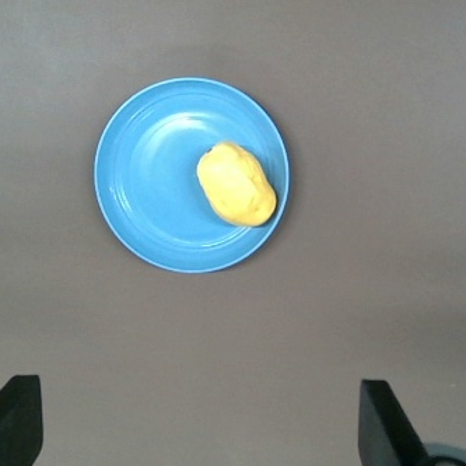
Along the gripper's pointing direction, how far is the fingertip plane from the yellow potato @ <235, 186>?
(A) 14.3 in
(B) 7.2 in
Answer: (A) 14.3 in
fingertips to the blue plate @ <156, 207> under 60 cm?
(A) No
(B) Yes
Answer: (B) Yes
